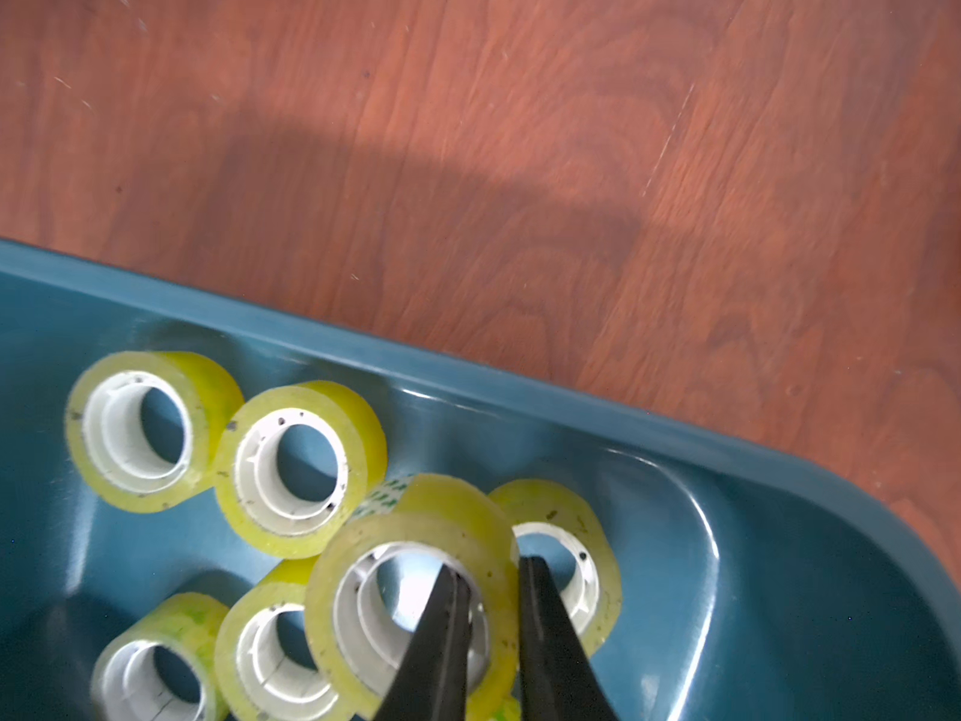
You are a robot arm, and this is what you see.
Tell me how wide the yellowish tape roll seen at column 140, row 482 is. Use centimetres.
roughly 4.8 cm
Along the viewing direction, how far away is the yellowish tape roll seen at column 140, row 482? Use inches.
roughly 5.0 in
